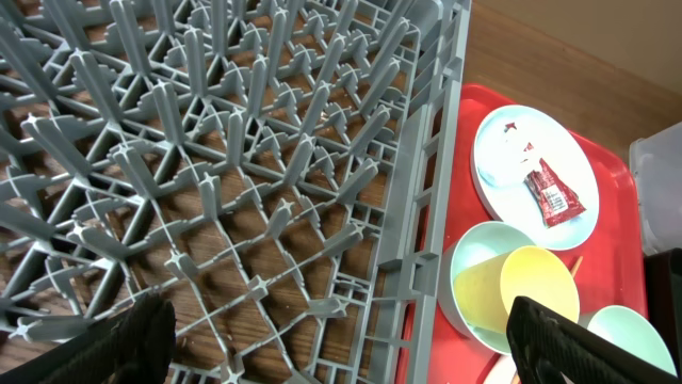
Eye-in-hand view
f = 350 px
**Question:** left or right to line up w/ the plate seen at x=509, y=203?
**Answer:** right

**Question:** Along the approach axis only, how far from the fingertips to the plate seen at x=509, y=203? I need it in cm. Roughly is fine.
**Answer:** 29

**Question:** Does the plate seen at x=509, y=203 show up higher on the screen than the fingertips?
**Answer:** yes

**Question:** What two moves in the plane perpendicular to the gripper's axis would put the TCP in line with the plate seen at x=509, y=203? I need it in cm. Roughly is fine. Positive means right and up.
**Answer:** (20, -12)

